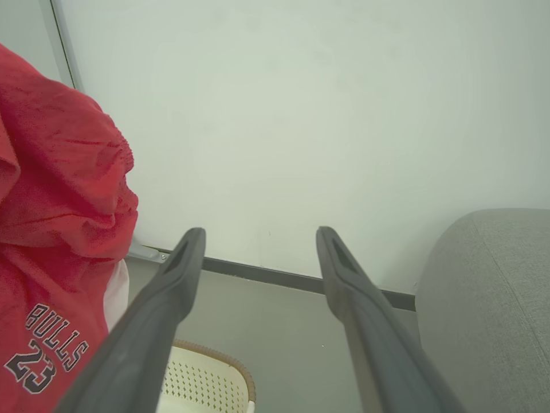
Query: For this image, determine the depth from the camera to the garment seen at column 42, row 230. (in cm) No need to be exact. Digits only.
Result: 19
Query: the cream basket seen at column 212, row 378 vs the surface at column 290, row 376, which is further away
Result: surface at column 290, row 376
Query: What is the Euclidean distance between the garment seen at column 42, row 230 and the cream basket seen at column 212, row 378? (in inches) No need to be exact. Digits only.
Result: 16
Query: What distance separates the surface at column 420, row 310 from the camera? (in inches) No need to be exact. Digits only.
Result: 21
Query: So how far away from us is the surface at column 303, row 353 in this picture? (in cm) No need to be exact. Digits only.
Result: 61
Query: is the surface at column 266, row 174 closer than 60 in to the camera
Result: Yes
